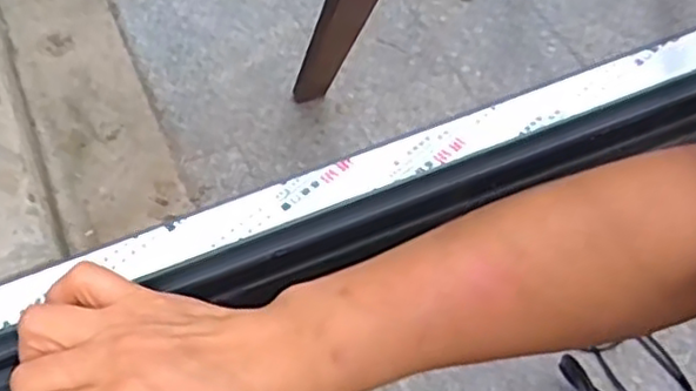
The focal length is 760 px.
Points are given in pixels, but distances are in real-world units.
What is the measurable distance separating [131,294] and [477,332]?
155mm

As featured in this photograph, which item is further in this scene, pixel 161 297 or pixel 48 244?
pixel 48 244

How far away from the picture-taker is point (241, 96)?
6.270ft

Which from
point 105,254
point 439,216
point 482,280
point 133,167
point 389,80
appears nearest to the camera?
point 482,280

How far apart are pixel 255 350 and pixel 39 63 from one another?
1.856 metres

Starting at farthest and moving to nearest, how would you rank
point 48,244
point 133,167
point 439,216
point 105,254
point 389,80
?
point 389,80 → point 133,167 → point 48,244 → point 439,216 → point 105,254

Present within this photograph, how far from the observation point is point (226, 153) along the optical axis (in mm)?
1779

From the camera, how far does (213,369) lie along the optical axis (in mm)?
302

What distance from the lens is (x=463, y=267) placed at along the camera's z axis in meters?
0.333

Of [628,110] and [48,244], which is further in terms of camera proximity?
[48,244]

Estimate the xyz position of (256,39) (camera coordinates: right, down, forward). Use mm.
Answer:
(-250, -414, 2022)

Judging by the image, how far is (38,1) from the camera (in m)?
2.102

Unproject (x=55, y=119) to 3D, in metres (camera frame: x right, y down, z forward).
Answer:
(-0.734, -0.191, 1.836)

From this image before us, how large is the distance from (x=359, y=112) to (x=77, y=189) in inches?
27.45

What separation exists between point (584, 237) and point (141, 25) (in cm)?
190.9

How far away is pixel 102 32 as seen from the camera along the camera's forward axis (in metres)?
2.032

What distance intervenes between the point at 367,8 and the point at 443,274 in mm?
940

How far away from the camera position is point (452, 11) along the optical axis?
82.48 inches

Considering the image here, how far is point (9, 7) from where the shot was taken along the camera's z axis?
82.14 inches

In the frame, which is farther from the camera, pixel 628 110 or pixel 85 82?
pixel 85 82

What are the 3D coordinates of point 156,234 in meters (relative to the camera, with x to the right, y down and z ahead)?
(-0.098, 0.020, 0.377)

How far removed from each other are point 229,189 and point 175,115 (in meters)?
0.281

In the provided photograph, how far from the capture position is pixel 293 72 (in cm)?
198.2
